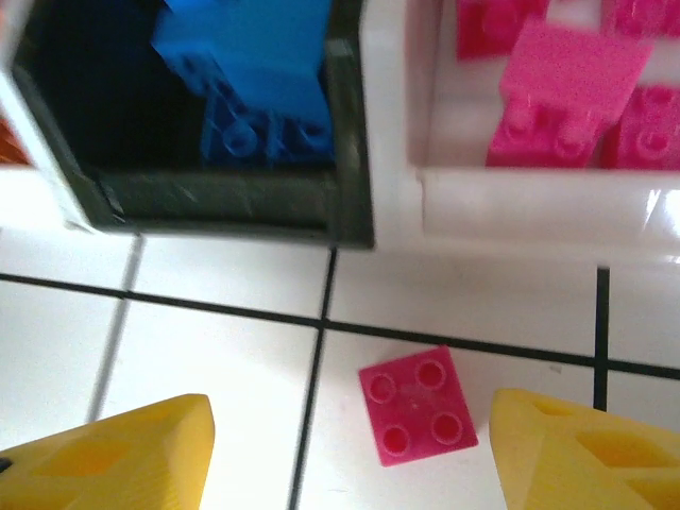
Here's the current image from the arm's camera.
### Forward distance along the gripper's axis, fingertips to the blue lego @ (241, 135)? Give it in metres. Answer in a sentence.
Only counting the approach direction, the blue lego @ (241, 135) is forward of the fingertip plane by 0.111 m.

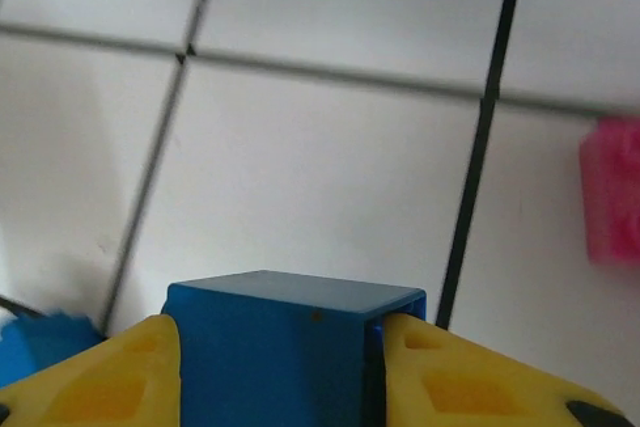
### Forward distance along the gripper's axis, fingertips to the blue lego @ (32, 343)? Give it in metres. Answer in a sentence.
Only counting the approach direction, the blue lego @ (32, 343) is forward of the fingertip plane by 0.035 m.

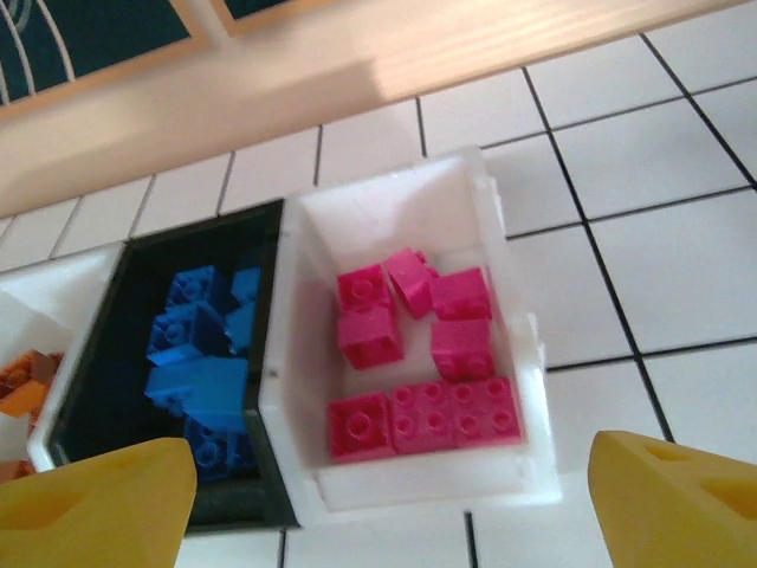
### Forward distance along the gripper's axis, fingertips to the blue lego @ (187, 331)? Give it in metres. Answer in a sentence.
Only counting the approach direction, the blue lego @ (187, 331) is forward of the fingertip plane by 0.189 m.

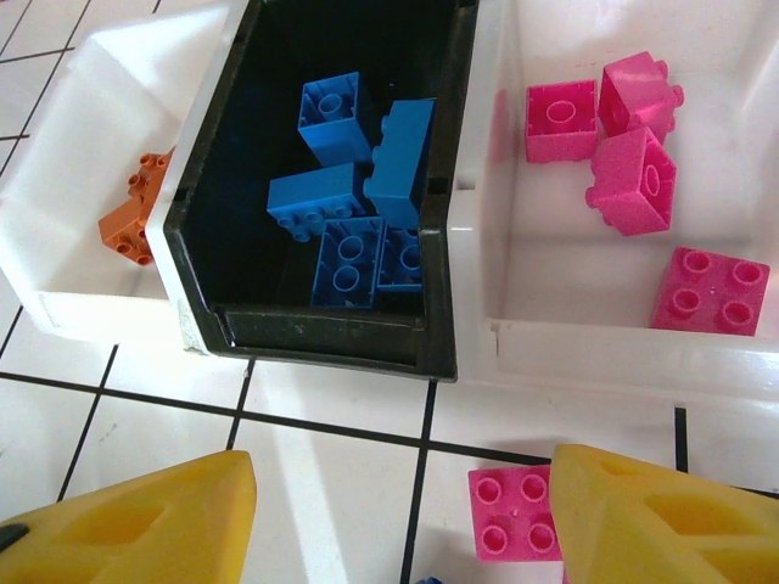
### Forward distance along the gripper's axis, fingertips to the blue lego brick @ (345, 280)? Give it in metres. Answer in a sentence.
Only counting the approach direction, the blue lego brick @ (345, 280) is forward of the fingertip plane by 0.142 m.

